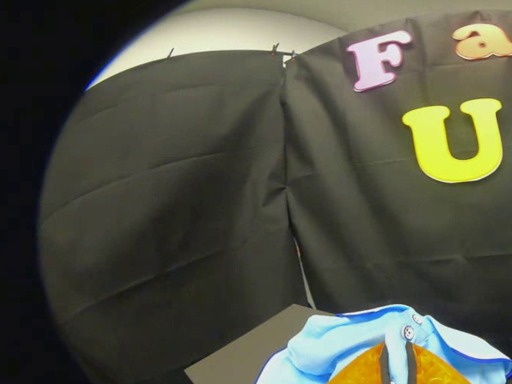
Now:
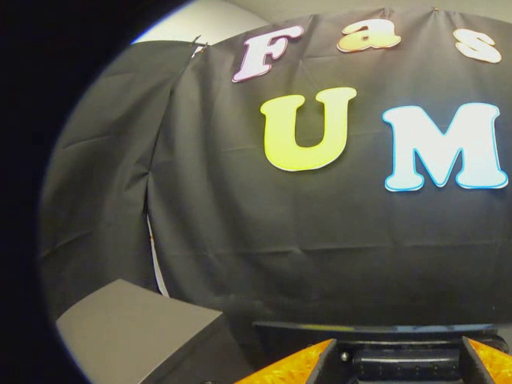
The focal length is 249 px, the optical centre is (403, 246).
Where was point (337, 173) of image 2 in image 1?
[494, 184]
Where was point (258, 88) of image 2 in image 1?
[390, 98]
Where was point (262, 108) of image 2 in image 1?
[404, 119]
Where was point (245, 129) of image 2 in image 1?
[390, 141]
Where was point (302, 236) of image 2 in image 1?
[469, 245]
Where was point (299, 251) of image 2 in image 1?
[462, 259]
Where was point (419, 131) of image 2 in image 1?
out of view
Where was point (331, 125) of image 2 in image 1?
[484, 137]
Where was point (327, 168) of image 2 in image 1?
[485, 179]
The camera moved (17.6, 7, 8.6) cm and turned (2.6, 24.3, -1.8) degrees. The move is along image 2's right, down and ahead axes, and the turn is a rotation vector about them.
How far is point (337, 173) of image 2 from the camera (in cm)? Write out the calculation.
Same point in image 1: (494, 184)
Lens distortion: too large to triangulate
Depth ~ 68.4 cm
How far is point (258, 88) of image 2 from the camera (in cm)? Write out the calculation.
Same point in image 1: (390, 98)
Lens distortion: too large to triangulate
Depth ~ 57.7 cm
